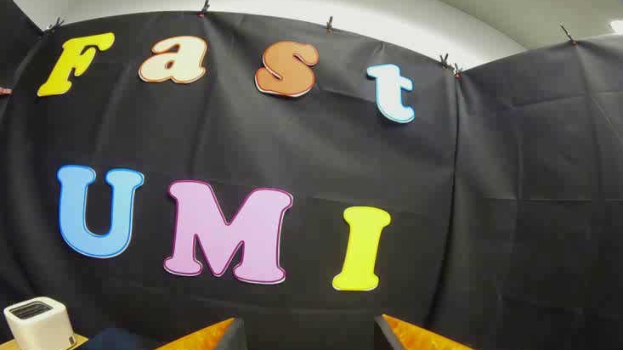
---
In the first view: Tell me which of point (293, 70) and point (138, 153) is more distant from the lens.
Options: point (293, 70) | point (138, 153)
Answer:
point (293, 70)
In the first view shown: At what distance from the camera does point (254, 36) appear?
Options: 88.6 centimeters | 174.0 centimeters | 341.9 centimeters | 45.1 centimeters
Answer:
88.6 centimeters
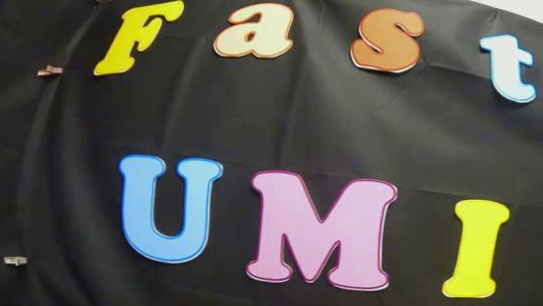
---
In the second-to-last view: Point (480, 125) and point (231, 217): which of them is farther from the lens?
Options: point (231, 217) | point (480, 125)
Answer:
point (480, 125)
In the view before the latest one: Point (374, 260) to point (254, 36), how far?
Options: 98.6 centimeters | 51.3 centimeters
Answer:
98.6 centimeters
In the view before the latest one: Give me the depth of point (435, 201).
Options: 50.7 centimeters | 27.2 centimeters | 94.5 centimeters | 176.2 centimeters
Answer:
94.5 centimeters
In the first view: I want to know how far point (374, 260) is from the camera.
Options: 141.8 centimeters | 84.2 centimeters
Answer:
84.2 centimeters
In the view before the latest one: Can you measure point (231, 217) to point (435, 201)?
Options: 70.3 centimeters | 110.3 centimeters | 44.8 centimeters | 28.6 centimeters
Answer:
70.3 centimeters
